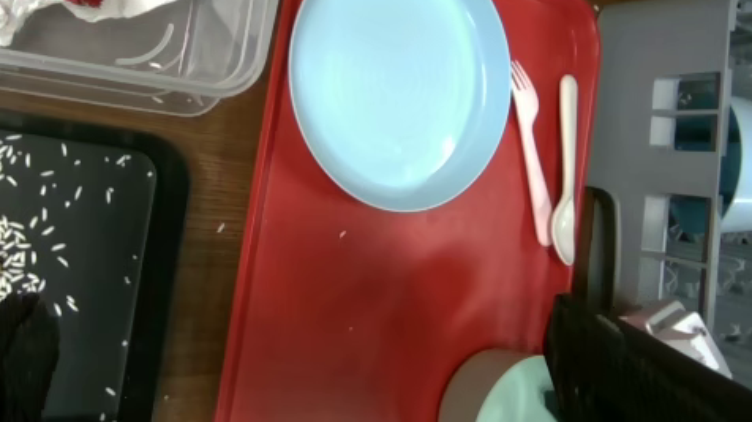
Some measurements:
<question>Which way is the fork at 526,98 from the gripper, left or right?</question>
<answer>right</answer>
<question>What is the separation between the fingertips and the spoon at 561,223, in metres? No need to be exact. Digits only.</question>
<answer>0.39</answer>
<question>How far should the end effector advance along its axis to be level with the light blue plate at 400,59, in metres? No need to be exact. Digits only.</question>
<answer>0.28</answer>
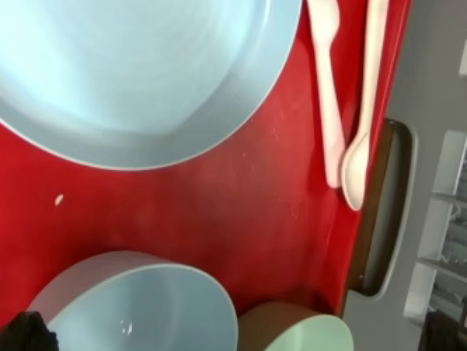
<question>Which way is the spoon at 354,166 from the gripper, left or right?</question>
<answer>right</answer>
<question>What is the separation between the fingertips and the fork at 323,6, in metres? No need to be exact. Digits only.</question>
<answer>0.24</answer>
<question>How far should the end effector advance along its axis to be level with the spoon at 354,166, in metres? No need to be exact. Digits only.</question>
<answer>0.23</answer>
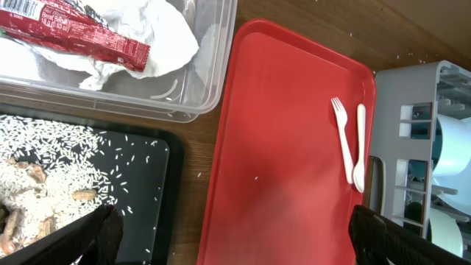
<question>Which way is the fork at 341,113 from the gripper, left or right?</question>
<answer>right</answer>
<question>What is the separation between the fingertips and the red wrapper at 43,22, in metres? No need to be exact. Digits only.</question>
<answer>0.24</answer>
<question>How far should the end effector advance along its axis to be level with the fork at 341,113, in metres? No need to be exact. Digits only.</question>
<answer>0.31</answer>
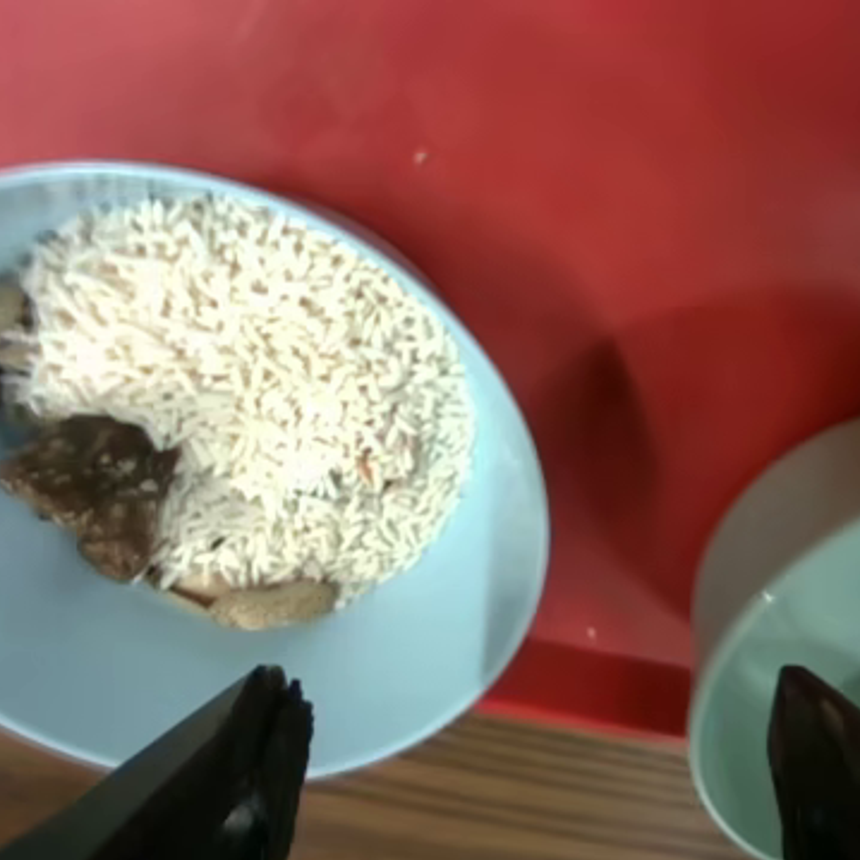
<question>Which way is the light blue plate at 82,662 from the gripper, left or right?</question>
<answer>left</answer>
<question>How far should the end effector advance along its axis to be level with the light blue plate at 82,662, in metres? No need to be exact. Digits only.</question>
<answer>0.05</answer>
